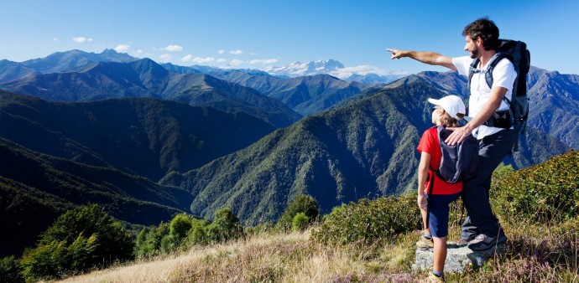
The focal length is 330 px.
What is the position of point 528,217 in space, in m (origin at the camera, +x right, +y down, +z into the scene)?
(4.87, 1.55, 6.64)

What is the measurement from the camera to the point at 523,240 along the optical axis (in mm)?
4547

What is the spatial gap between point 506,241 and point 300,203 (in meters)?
52.2

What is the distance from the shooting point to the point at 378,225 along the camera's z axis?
7141 millimetres

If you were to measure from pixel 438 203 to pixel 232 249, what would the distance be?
5309 millimetres

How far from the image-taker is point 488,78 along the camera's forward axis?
3979 millimetres

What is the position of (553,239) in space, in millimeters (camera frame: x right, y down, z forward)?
(3787, 1415, 4672)

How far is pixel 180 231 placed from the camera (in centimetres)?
5512

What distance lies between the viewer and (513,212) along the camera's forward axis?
270 inches

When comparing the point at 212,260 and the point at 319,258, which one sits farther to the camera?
the point at 212,260

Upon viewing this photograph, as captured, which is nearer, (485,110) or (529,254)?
(485,110)

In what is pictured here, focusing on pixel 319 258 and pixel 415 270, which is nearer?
pixel 415 270

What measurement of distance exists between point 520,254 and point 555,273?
1.38ft

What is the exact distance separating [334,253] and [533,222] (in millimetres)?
4200

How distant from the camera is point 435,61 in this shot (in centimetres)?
527

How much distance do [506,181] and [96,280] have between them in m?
11.2

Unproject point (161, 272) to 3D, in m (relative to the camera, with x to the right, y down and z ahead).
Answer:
(-2.34, 2.40, 5.95)

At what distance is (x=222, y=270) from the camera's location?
566cm

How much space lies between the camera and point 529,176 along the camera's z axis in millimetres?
7633

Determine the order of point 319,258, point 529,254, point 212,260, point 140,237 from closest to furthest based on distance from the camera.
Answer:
point 529,254 → point 319,258 → point 212,260 → point 140,237

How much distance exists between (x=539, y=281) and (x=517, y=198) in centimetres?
396

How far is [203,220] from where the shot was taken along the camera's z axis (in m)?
60.1

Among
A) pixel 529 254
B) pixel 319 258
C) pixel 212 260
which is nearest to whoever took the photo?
pixel 529 254
